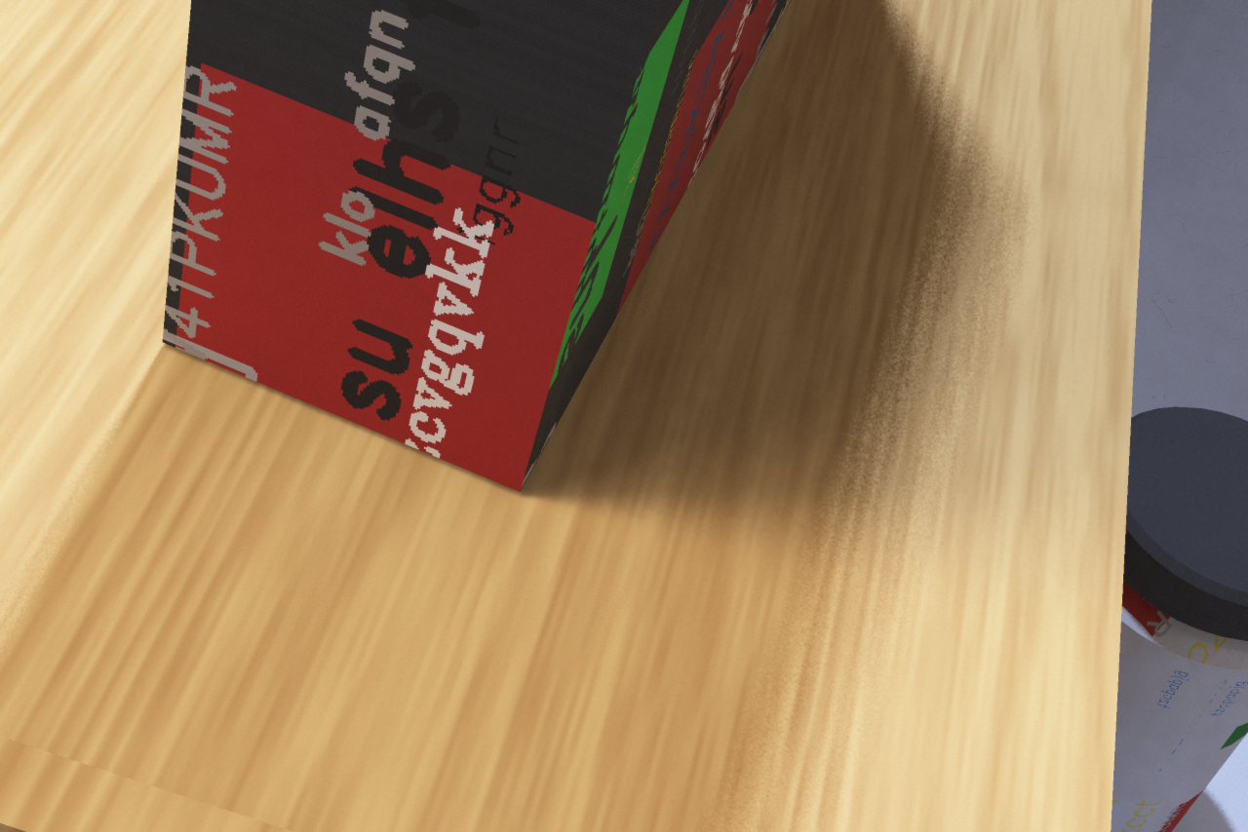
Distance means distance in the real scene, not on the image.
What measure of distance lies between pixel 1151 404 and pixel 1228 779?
1281 mm

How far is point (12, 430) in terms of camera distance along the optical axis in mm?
261

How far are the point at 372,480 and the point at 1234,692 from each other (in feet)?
0.821

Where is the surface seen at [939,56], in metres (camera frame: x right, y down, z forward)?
(0.059, -0.068, 0.373)

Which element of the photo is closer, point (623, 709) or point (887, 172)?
point (623, 709)

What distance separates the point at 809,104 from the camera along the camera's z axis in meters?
0.353

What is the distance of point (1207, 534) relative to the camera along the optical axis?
0.436 meters

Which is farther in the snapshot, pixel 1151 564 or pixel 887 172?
pixel 1151 564

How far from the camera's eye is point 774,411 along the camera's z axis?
0.296 m

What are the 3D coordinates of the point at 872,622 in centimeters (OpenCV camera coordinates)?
(3.4, 2.8, 27.1)

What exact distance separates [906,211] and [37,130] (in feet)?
0.465

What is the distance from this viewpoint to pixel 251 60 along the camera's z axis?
0.785 feet

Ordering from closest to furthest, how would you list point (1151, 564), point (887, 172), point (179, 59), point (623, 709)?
point (623, 709) < point (179, 59) < point (887, 172) < point (1151, 564)

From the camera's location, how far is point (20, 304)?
27.7 cm

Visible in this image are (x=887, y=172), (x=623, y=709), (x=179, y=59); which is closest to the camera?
(x=623, y=709)

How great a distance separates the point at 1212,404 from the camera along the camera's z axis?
179.0 cm

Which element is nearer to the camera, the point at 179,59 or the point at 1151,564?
the point at 179,59

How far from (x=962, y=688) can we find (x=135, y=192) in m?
0.141

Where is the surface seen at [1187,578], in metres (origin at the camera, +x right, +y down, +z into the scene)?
(0.121, 0.035, 0.427)

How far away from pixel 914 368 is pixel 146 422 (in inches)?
4.63

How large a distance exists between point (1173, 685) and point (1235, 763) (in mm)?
109

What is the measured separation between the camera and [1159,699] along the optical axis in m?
0.447

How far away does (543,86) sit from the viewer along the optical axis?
0.747 feet
